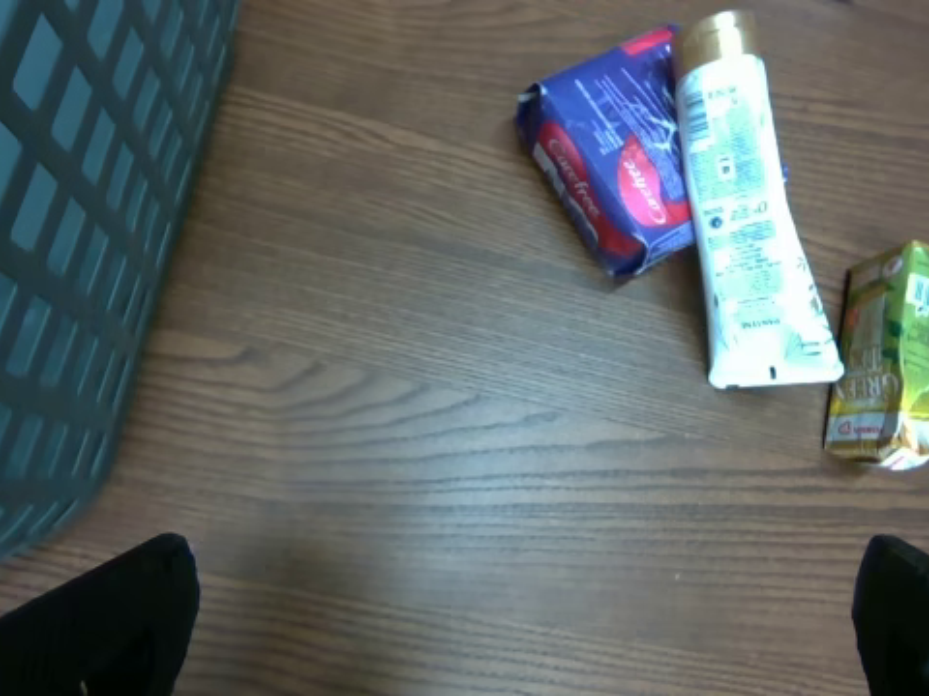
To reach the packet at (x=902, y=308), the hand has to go right.
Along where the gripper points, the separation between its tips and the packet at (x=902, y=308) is 0.277m.
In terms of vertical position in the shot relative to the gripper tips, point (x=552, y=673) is further down.
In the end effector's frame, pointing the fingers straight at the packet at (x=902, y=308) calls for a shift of 0.233m right and 0.071m down.
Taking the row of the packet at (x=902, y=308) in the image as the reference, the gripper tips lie below it.
